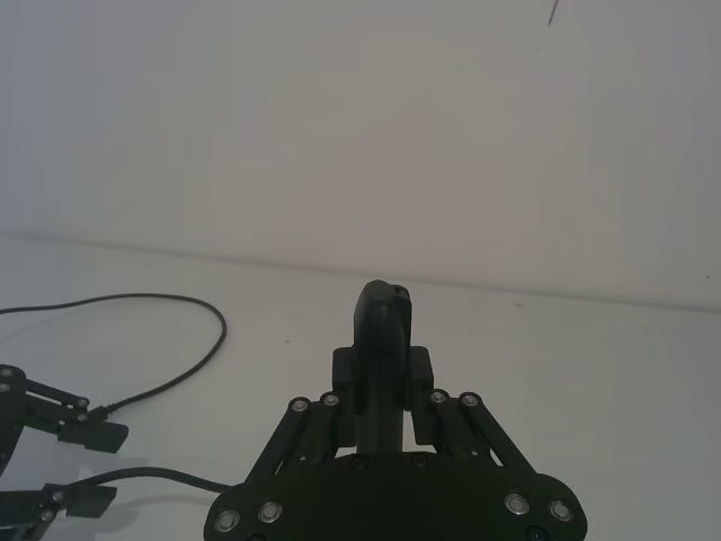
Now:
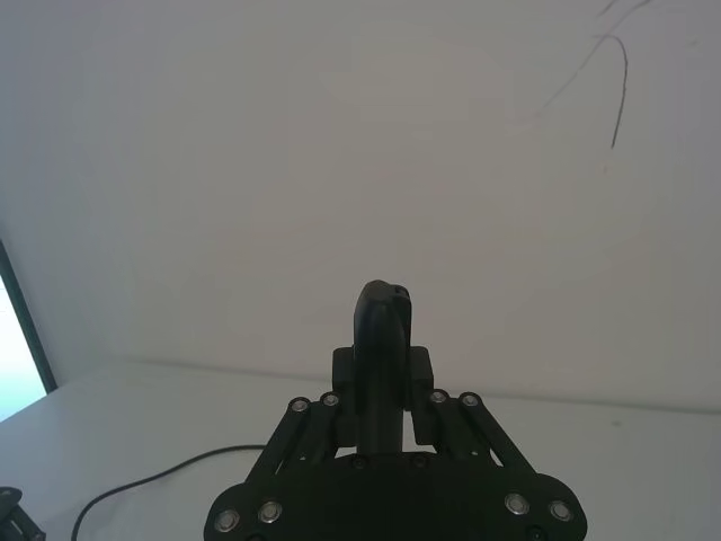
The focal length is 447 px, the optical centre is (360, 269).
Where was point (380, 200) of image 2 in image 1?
[308, 59]
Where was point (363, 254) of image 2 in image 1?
[285, 120]
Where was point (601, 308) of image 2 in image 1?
[514, 195]
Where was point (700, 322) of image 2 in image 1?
[598, 215]
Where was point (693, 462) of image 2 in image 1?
[574, 333]
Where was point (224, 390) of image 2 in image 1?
[121, 263]
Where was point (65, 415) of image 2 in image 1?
out of view
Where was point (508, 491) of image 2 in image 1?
on the gripper
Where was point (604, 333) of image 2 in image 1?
[514, 221]
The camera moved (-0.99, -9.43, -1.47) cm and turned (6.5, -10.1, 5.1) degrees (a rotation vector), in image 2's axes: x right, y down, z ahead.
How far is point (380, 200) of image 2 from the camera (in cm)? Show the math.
Same point in image 1: (308, 59)
Lens distortion: small
With the camera's turn undone = (308, 59) rotated by (-6.5, 10.1, -5.1) degrees = (372, 121)
Shift in y = 121 − 200 = -79 px
Pixels from centre = 121 − 269 = -148 px
Depth = (focal length × move down − pixels from centre × move ahead) ÷ shift = (447 × (-9.43) − (-148) × (-1.47)) ÷ (-79) = (-4215.21 − 217.56) ÷ (-79) = -4432.77 ÷ (-79) = 56.1 cm
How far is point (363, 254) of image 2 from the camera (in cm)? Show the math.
Same point in image 1: (285, 120)
Lens distortion: small
With the camera's turn undone = (285, 120) rotated by (-6.5, 10.1, -5.1) degrees = (355, 180)
Shift in y = 180 − 254 = -74 px
Pixels from centre = 180 − 269 = -89 px
Depth = (focal length × move down − pixels from centre × move ahead) ÷ shift = (447 × (-9.43) − (-89) × (-1.47)) ÷ (-74) = (-4215.21 − 130.83) ÷ (-74) = -4346.04 ÷ (-74) = 58.7 cm
